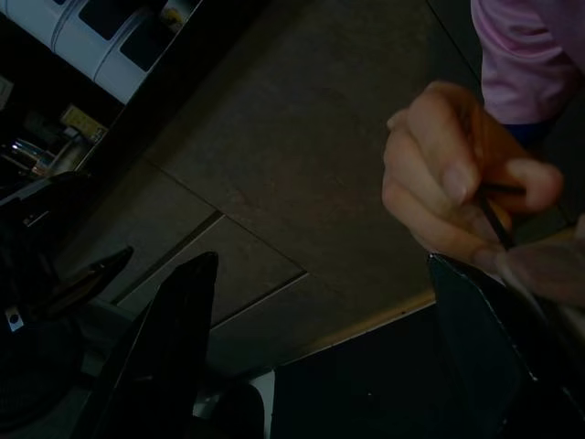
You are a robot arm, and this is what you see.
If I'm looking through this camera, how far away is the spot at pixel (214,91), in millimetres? approx. 565mm
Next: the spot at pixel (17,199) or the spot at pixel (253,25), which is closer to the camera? the spot at pixel (17,199)
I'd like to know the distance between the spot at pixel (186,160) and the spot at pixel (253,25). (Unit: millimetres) approx. 260mm
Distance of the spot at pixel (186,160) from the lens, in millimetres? approx. 648mm
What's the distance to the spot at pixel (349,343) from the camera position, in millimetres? approx. 1063mm
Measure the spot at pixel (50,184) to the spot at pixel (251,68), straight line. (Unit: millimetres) approx. 351mm
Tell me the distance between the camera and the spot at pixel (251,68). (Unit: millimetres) approx. 542mm
